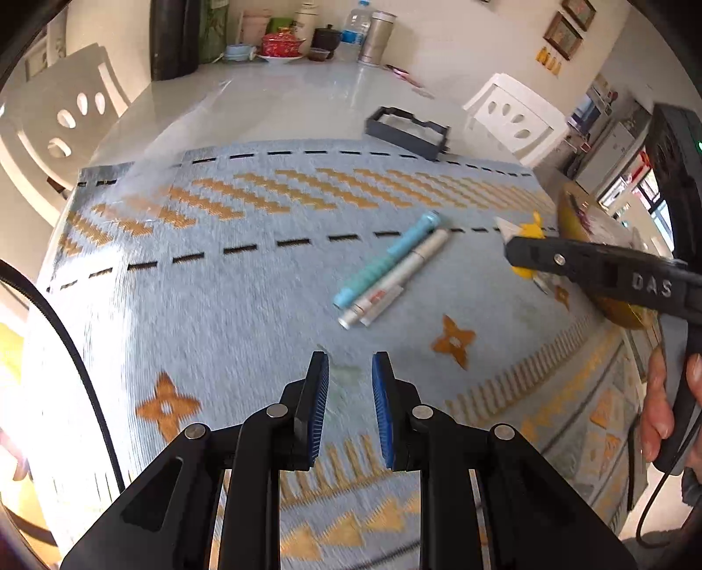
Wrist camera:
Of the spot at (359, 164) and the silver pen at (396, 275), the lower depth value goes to the silver pen at (396, 275).
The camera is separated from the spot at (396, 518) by 11.8 centimetres.
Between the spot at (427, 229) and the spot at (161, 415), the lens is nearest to the spot at (161, 415).
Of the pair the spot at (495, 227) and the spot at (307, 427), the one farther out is the spot at (495, 227).
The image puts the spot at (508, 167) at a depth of 39.0 centimetres.
